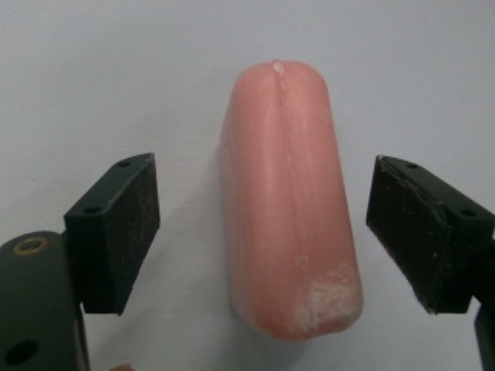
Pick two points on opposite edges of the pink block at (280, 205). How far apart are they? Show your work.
Real size ≈ 7.4 cm
Opposite edges: (257, 65), (303, 337)
Size in pixels = √((303 − 257)² + (337 − 65)²) = 276 px
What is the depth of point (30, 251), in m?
0.069
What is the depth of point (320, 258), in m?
0.081
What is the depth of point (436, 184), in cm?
8.5
